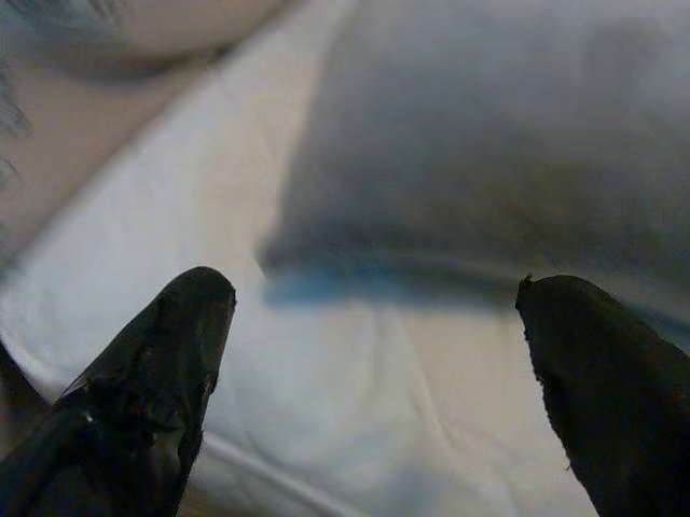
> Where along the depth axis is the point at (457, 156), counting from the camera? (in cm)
20.8cm
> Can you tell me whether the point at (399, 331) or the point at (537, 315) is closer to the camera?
the point at (537, 315)
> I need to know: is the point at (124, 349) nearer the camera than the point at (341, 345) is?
yep
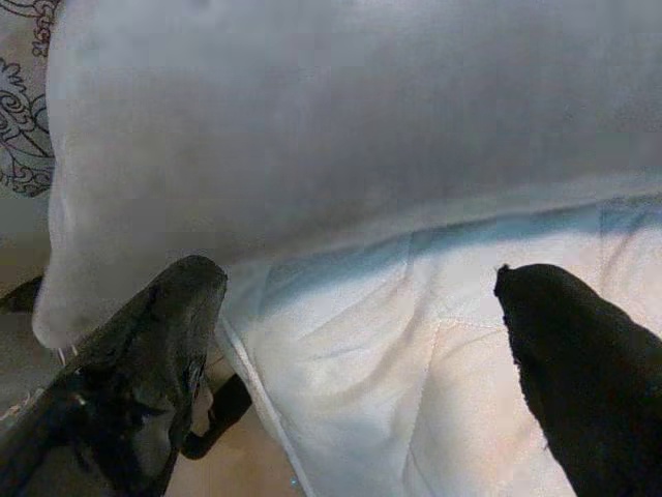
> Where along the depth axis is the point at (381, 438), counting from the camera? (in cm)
23.0cm
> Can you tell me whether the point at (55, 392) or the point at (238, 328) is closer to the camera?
the point at (55, 392)
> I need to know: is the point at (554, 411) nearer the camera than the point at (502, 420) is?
yep
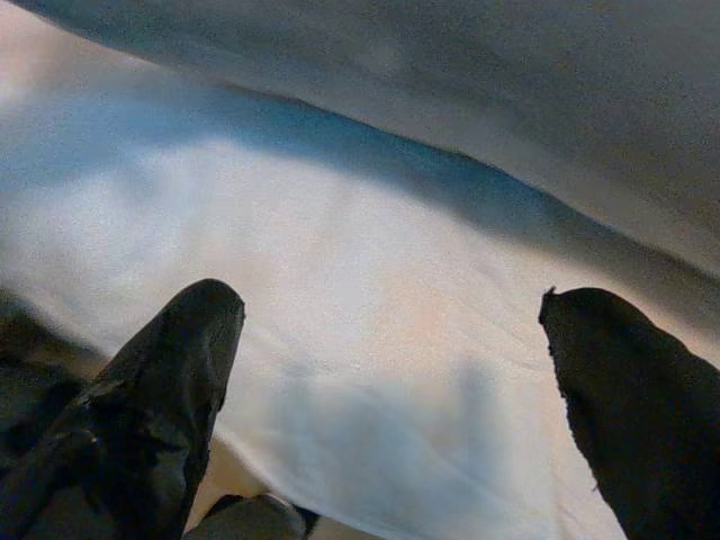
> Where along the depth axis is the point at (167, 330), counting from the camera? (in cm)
7.6cm
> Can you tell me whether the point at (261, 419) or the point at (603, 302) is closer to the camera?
the point at (603, 302)
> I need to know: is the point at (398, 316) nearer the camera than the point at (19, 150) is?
yep
